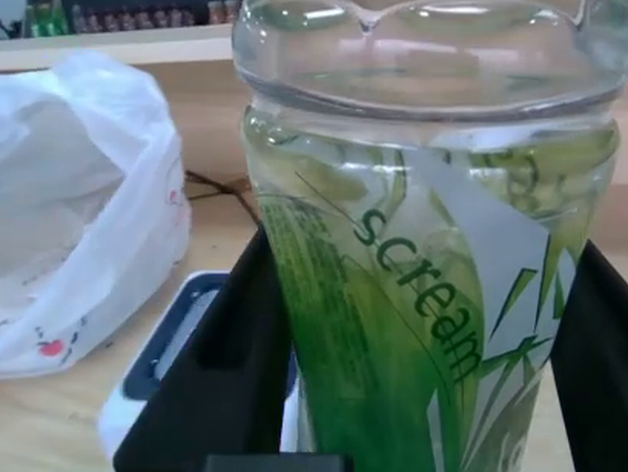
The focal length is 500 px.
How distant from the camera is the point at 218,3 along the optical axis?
2.037m

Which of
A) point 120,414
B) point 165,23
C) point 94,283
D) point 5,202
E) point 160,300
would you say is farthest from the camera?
point 165,23

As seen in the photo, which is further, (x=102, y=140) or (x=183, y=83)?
(x=183, y=83)

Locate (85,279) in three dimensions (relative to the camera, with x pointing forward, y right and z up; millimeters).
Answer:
(372, -158, -30)

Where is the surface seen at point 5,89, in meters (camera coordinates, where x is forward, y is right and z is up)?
(0.505, -0.285, 0.136)

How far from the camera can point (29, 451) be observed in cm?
34.0

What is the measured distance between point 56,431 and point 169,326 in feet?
0.419

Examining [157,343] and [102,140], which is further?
[102,140]

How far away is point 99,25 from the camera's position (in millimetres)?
2155

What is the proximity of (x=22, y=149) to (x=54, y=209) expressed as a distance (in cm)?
8.6

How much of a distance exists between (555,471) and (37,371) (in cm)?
34.5

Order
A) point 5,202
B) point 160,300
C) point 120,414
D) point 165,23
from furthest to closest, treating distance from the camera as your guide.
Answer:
1. point 165,23
2. point 5,202
3. point 160,300
4. point 120,414

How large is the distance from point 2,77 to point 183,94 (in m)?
0.208

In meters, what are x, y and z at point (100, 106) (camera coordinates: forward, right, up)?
(0.459, -0.182, 0.112)

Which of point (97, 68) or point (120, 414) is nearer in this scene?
point (120, 414)

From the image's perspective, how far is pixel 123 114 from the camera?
0.446 meters

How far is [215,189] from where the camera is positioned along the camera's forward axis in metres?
0.643

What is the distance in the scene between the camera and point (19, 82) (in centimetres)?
49.9

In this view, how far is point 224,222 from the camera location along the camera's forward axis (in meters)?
0.566

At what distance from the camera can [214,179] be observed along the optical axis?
0.676 metres

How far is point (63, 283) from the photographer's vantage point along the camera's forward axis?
1.192ft
